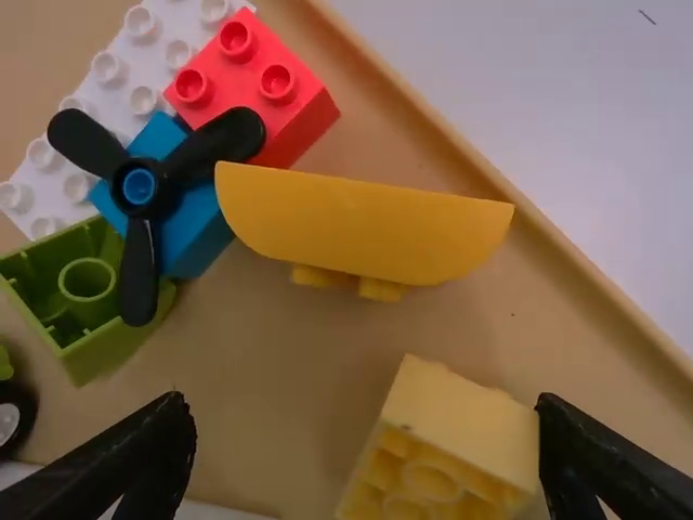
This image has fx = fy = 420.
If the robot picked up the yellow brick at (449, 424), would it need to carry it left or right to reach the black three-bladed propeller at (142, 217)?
left
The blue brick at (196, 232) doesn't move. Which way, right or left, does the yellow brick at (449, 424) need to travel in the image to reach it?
left
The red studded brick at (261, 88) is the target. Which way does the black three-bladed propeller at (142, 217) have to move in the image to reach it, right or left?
right
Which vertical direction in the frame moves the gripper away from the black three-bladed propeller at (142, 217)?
down
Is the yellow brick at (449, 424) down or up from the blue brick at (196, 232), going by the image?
down
